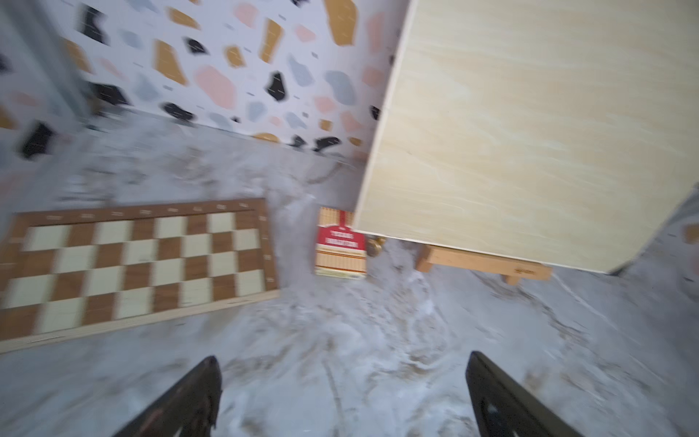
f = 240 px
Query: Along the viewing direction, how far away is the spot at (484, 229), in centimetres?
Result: It's 31.8 cm away.
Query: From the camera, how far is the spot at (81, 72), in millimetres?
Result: It's roughly 350 mm from the lens.
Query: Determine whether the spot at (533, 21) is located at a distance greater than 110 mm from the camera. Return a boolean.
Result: True
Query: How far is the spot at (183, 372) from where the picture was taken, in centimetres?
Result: About 23.3 cm from the camera.
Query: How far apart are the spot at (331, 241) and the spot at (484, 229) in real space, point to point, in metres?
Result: The distance is about 0.200 m.
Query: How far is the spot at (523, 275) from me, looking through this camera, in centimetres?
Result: Close to 34.3 cm.
